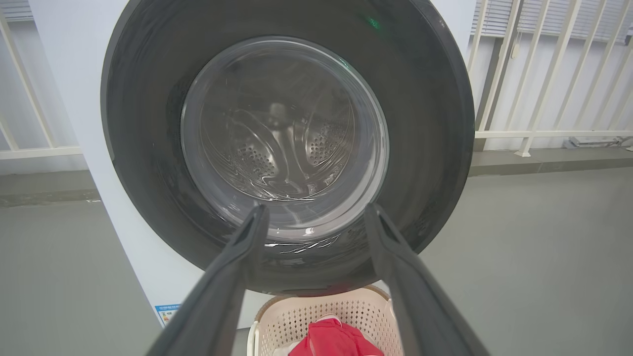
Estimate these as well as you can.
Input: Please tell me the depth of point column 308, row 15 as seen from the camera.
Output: The camera is 29.3 cm from point column 308, row 15.
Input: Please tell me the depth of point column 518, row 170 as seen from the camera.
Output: The camera is 145.4 cm from point column 518, row 170.
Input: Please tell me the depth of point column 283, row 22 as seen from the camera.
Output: The camera is 29.7 cm from point column 283, row 22.
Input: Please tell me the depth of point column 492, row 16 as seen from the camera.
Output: The camera is 115.8 cm from point column 492, row 16.
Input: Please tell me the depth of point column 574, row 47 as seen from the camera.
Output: The camera is 121.7 cm from point column 574, row 47.
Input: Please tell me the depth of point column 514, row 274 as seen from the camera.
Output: The camera is 83.2 cm from point column 514, row 274.
